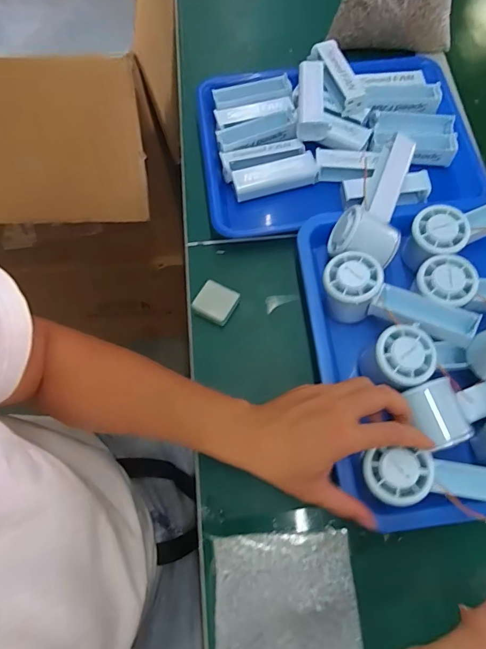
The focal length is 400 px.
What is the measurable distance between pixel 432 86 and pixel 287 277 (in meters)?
0.328

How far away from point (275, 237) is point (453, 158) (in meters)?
0.248

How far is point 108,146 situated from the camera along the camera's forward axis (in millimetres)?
604

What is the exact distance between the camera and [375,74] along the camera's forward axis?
547 millimetres

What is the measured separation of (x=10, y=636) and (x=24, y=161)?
587 millimetres

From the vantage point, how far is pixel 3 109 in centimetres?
53.4

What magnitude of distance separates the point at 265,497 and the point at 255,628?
106mm

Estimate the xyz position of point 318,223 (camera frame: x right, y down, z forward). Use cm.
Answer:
(8.8, -11.3, 45.9)

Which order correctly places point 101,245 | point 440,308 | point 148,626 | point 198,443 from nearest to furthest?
point 198,443 < point 440,308 < point 148,626 < point 101,245

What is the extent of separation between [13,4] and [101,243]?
380 mm

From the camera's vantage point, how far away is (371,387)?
0.334 meters

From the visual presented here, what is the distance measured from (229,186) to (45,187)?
32.8 cm

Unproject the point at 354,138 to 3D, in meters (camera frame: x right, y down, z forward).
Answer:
(0.141, -0.231, 0.507)

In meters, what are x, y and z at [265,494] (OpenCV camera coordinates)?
(0.023, 0.166, 0.387)

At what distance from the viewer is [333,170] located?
49.4cm

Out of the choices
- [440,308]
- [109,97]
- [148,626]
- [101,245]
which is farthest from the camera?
[101,245]

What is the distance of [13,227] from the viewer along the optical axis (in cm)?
53.6

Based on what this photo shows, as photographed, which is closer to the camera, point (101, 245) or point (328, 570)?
point (328, 570)

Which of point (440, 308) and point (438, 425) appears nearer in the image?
point (438, 425)

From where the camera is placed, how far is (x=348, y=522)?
0.377m

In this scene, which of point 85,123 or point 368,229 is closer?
point 368,229

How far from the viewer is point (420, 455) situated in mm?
331

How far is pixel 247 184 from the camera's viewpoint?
489mm
